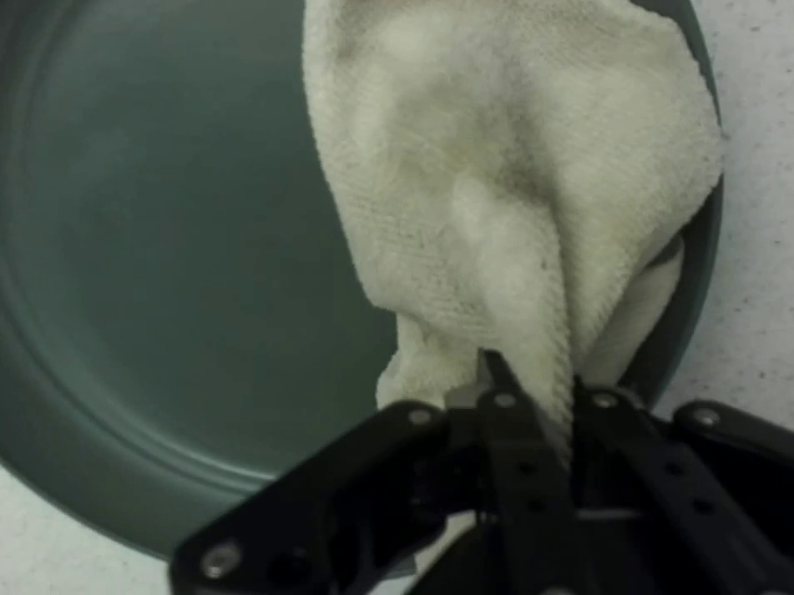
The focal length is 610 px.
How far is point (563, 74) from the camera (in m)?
0.16
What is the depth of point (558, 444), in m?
0.13
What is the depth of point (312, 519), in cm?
9.3
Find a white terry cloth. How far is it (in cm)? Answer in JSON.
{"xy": [517, 126], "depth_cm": 16.1}
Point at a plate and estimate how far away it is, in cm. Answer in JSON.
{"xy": [145, 335], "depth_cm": 22.3}
